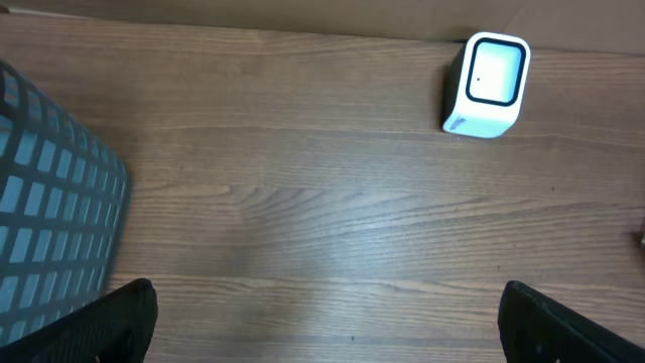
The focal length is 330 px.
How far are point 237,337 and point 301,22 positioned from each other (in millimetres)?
460

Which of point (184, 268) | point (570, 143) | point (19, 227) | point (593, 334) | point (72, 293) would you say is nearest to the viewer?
point (593, 334)

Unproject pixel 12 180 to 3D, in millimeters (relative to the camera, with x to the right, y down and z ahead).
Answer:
(-225, -1, 234)

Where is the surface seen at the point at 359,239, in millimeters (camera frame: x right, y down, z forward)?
(48, 79, 454)

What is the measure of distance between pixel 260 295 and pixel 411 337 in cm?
20.7

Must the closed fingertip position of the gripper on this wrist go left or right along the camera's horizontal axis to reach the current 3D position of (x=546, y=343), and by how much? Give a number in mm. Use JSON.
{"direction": "right", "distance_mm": 49}

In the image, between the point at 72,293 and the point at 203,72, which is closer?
the point at 72,293

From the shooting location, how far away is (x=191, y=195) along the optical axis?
45.4cm

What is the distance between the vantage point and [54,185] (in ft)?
0.914

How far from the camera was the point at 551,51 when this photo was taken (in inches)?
21.27

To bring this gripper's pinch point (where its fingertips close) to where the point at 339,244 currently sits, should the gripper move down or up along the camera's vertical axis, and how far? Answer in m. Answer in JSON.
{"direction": "down", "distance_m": 0.051}

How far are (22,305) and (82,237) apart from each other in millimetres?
84

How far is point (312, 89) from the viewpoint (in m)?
0.500

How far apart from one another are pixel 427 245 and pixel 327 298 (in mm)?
158

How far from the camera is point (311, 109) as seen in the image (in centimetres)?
49.3

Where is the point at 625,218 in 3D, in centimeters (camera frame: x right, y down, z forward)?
(44.9, 5.3, 48.3)

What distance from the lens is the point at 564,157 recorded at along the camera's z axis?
49.9 centimetres

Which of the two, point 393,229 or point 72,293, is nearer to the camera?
point 72,293

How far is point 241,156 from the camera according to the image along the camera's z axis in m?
0.471

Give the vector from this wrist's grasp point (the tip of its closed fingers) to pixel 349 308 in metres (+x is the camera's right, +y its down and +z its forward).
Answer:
(0.034, 0.133, 0.339)

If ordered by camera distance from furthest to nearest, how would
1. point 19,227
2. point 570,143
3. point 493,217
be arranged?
point 570,143, point 493,217, point 19,227

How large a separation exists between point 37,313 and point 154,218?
0.594 feet

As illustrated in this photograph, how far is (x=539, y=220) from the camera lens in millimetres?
475

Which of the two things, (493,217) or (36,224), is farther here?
(493,217)

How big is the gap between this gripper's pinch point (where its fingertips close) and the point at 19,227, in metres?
0.273

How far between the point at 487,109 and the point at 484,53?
0.074m

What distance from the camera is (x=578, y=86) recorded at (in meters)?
0.529
